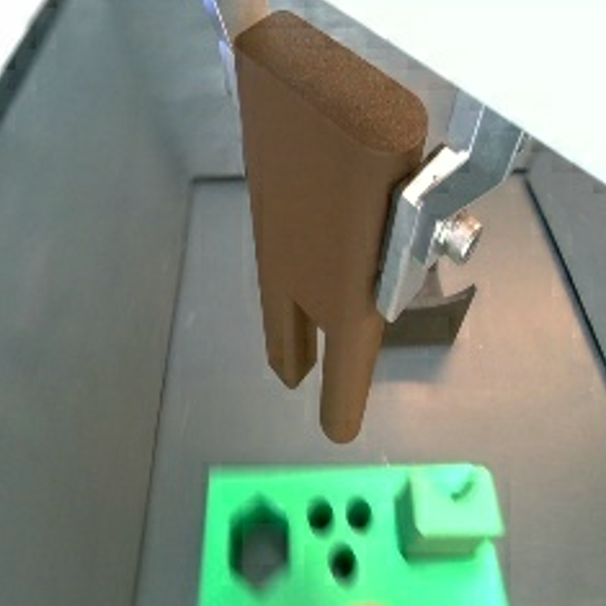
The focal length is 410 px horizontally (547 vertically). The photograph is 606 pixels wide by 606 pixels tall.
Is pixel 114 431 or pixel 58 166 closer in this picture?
pixel 114 431

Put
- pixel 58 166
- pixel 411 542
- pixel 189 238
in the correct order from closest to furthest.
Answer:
1. pixel 411 542
2. pixel 58 166
3. pixel 189 238

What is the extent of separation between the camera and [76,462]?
0.333 m

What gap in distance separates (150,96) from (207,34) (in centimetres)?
10.4

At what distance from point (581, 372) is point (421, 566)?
27.9 centimetres

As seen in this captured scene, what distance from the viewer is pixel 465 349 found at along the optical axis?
1.529 ft

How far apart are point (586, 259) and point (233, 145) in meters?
0.479

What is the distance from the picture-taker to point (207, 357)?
455mm

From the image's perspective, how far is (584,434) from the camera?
0.421m

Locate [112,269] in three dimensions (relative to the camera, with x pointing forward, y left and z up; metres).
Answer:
(0.422, 0.202, 0.027)

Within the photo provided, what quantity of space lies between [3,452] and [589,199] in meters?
0.670

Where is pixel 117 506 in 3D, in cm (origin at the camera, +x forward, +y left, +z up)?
(34.9, 16.2, -13.4)

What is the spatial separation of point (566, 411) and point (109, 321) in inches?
19.00

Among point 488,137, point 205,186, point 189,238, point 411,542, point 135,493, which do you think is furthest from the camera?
point 205,186

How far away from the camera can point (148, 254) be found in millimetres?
469

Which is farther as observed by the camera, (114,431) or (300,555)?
(114,431)

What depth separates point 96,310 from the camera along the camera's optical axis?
0.393 metres

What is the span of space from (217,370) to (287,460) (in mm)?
110

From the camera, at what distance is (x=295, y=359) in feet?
0.711

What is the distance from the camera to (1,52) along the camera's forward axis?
20.01 inches

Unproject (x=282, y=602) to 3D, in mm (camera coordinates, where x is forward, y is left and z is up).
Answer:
(301, 15, -168)

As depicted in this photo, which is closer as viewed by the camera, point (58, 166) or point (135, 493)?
point (135, 493)

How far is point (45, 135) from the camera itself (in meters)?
0.407
